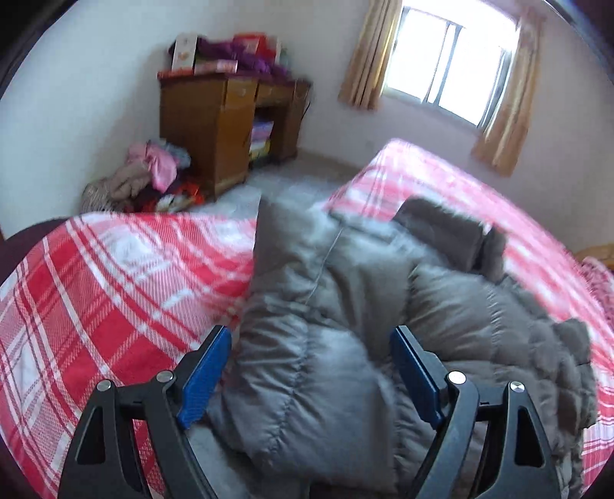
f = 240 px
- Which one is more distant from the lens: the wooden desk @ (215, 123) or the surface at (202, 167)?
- The surface at (202, 167).
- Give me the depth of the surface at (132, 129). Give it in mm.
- 942 mm.
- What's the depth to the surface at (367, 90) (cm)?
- 143.8 cm.
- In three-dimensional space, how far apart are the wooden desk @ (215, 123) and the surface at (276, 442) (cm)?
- 130.9 cm.
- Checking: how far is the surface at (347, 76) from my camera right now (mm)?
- 1422 mm.
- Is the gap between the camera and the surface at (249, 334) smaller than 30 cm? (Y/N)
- Y.
